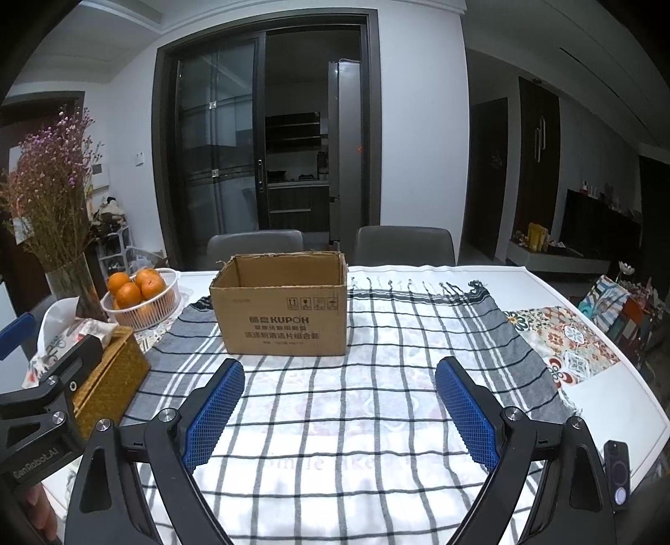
### Not the pixel distance, the real one: how far is the checked cloth near (x=377, y=419) from point (x=306, y=94)?
(A) 376.7cm (B) 594.3cm
(A) 376.7cm

### Not the pixel distance, the real one: how far is point (x=181, y=325) from the cardboard box near (x=282, y=304)?
(A) 32.3cm (B) 52.1cm (C) 20.1cm (D) 12.5cm
(A) 32.3cm

### Not the pixel distance, the real one: how far is point (x=524, y=181) from point (x=193, y=162)?
(A) 64.5cm (B) 309.7cm (C) 141.3cm
(B) 309.7cm

### Not the pixel distance, the real one: how far is point (x=299, y=127) from point (x=164, y=310)?
(A) 2415.4cm (B) 335.9cm (C) 648.4cm (D) 1251.4cm
(B) 335.9cm

### Give me the range from the camera to the checked cloth near (x=377, y=419).
(A) 34.2cm (B) 8.0cm (C) 3.9cm (D) 16.6cm
(A) 34.2cm

### Tell me which of the cardboard box near (x=282, y=304) and point (x=468, y=470) is more distant from the lens.
(A) the cardboard box near (x=282, y=304) (B) point (x=468, y=470)
(A) the cardboard box near (x=282, y=304)

### Looking at this photo, is point (x=193, y=162) farther from the camera than point (x=306, y=94)?
(A) Yes (B) No
(B) No

